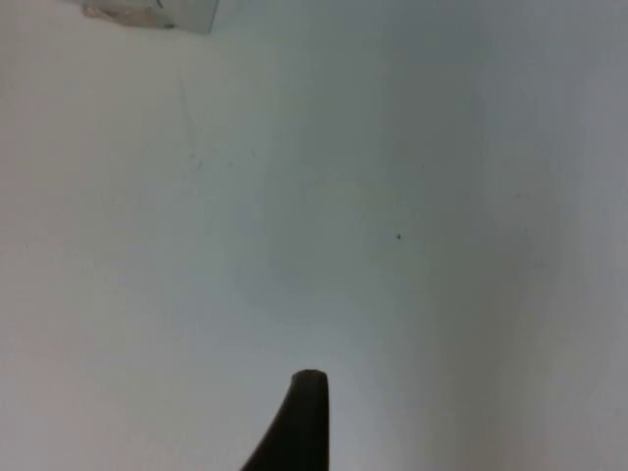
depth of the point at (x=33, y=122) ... 33.0 centimeters.
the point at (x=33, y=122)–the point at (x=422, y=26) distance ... 21.5 centimeters.
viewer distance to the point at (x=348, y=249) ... 31.2 centimeters.
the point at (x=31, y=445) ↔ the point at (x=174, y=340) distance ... 9.3 centimeters.
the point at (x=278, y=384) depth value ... 31.0 centimeters.
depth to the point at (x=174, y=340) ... 31.6 centimeters.
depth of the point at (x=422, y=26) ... 31.6 centimeters.
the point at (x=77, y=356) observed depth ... 32.0 centimeters.
